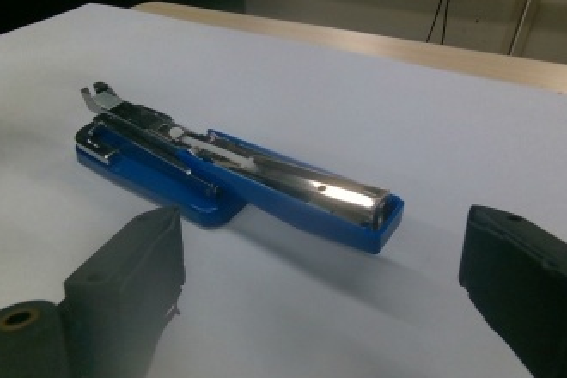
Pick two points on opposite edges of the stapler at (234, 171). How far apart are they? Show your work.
Physical span ≈ 4.6 cm
Edge pixels: (213, 226), (246, 141)
Apparent span = √((246 - 213)² + (226 - 141)²) = 91 px
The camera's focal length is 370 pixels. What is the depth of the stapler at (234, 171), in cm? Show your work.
Depth = focal length × physical span / apparent span = 370 × 4.6 / 91 = 18.7 cm
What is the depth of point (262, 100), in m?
0.288
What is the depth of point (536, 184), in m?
0.197
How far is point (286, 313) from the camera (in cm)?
15.5
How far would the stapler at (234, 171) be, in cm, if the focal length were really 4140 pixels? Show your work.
Depth = focal length × physical span / apparent span = 4140 × 4.6 / 91 = 209.3 cm
